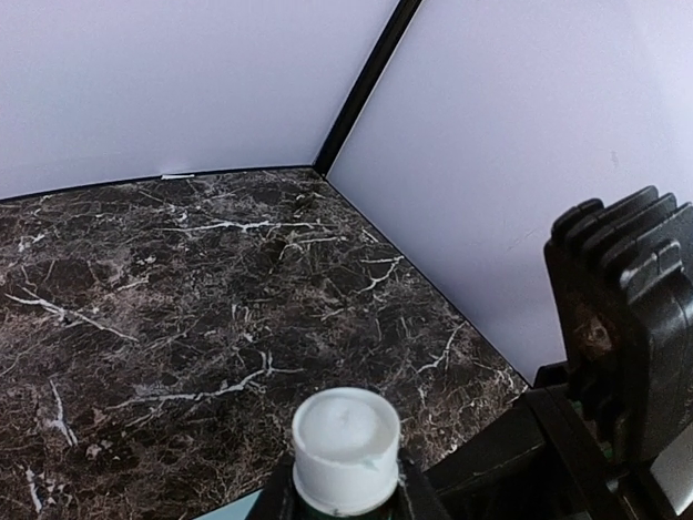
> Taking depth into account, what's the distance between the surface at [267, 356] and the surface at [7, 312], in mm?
Approximately 309mm.
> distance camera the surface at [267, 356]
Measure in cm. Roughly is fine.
It's about 43cm away.
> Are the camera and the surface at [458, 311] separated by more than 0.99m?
No
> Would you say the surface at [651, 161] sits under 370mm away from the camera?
No
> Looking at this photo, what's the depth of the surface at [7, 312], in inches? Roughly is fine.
Roughly 11in.
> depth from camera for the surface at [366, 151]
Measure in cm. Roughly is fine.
I'd estimate 84cm.
